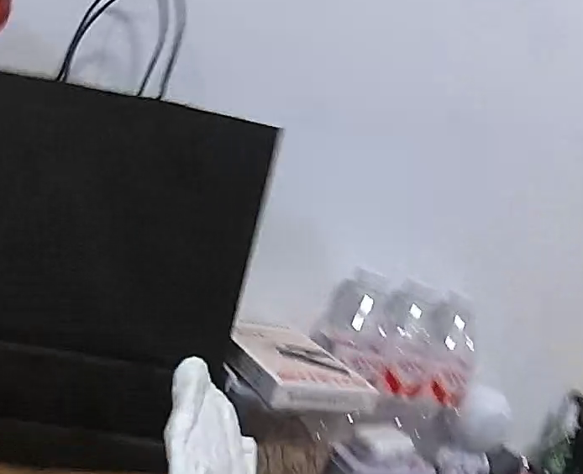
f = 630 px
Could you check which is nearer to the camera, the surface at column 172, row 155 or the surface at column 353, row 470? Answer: surface at column 172, row 155
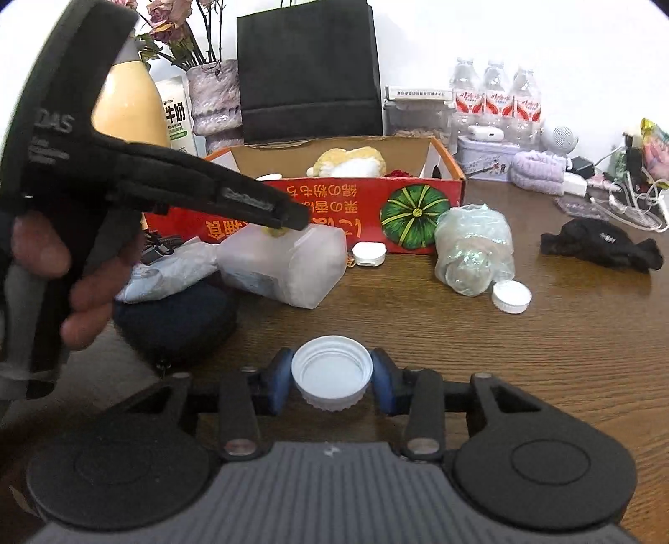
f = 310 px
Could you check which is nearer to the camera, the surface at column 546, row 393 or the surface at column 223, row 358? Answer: surface at column 546, row 393
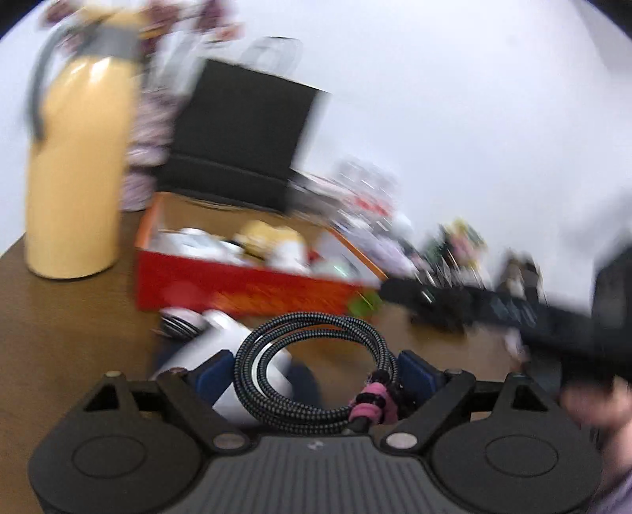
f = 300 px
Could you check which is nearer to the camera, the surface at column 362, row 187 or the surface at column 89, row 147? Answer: surface at column 89, row 147
